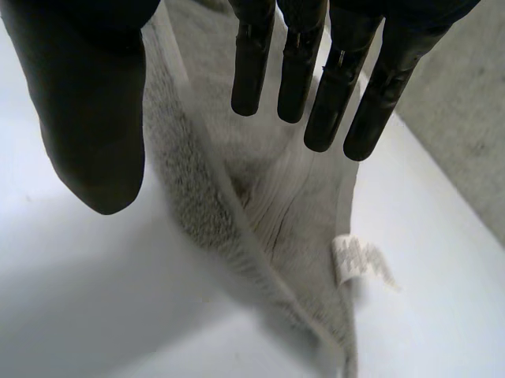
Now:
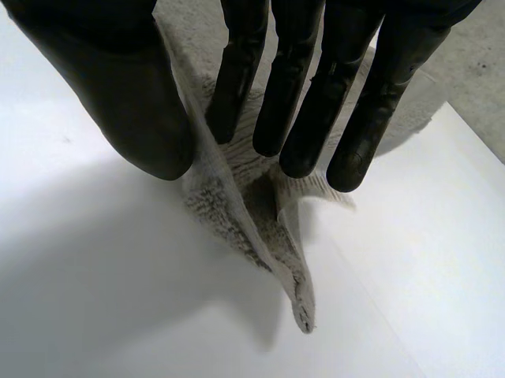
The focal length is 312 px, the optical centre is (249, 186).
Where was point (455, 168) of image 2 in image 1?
[452, 248]
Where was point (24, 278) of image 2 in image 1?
out of view
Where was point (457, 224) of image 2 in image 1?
[451, 311]
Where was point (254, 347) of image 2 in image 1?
out of view
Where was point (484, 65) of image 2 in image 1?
[482, 146]
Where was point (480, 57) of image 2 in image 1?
[479, 138]
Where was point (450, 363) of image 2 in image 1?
out of view
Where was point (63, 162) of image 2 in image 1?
[36, 207]
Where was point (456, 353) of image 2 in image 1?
out of view
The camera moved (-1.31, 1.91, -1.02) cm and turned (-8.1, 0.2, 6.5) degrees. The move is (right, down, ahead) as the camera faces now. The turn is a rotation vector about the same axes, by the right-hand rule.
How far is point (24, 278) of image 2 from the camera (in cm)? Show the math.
In image 1: out of view, so can't triangulate
Depth by eye: about 19.0 cm
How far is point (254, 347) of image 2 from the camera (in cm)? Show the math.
In image 1: out of view, so can't triangulate
Depth by eye: about 21.9 cm
